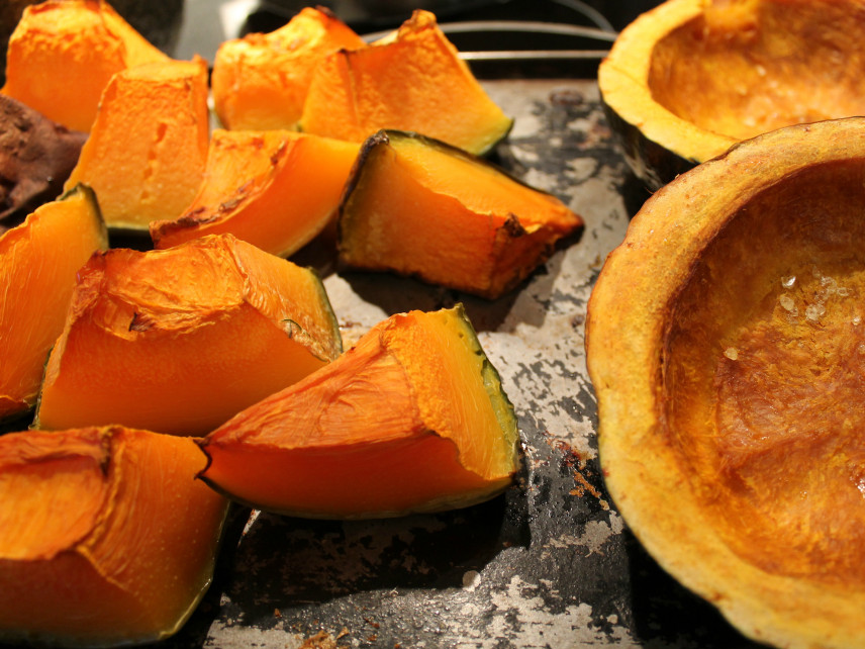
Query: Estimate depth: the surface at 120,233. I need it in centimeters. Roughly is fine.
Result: 29
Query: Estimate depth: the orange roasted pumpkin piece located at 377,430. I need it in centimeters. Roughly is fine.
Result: 20
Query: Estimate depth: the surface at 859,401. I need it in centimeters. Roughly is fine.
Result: 21
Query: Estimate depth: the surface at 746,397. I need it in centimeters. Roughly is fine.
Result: 22
